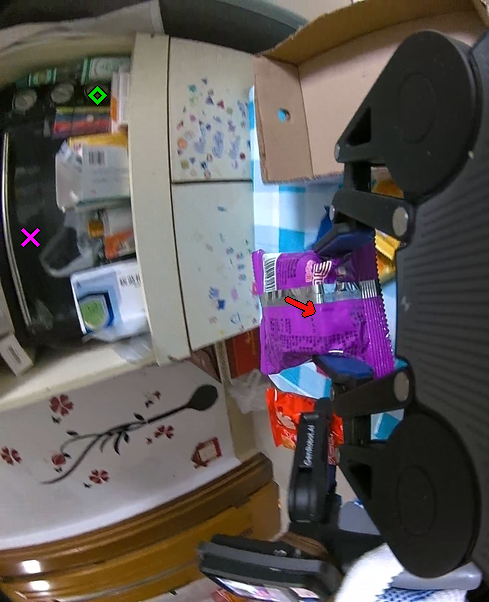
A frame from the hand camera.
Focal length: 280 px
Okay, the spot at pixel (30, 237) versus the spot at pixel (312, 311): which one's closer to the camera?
spot at pixel (312, 311)
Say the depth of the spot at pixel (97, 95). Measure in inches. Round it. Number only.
12
